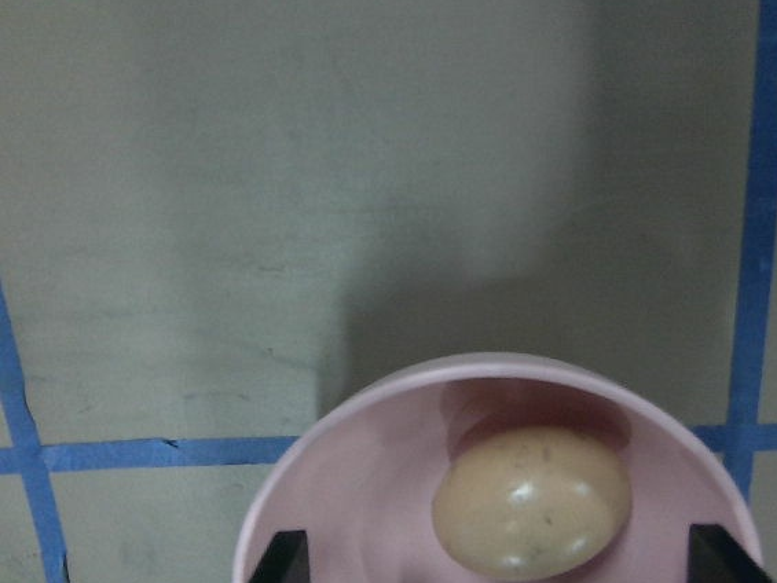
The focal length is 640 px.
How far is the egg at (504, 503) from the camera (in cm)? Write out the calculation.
Actual span ≈ 5.9 cm
Opposite edges: (432, 503), (630, 503)
Apparent span = 630 - 432 = 198 px
Depth = focal length * actual span / apparent span = 640 * 5.9 / 198 = 19.1 cm
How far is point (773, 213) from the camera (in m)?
0.188
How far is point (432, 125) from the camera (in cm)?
18.5
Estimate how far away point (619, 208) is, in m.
0.189
